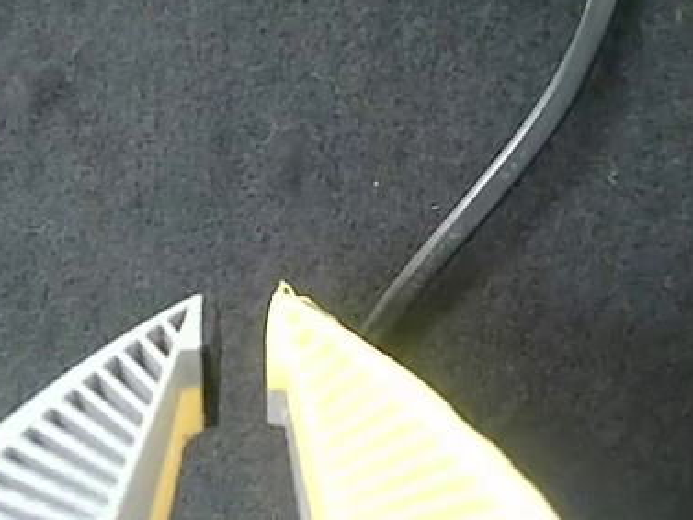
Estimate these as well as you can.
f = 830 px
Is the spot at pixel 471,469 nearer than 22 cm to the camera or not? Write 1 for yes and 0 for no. 1
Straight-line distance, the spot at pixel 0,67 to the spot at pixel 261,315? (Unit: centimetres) around 8.3 cm
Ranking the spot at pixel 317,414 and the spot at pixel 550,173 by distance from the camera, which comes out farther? the spot at pixel 550,173
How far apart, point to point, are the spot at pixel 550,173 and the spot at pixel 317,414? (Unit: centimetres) around 7.2 cm
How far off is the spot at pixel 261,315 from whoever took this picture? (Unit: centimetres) around 15.9 cm
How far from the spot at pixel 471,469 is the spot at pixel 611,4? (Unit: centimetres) around 9.9 cm
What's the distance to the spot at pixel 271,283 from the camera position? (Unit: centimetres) around 16.0 cm
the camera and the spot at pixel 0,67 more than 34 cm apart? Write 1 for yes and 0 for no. 0
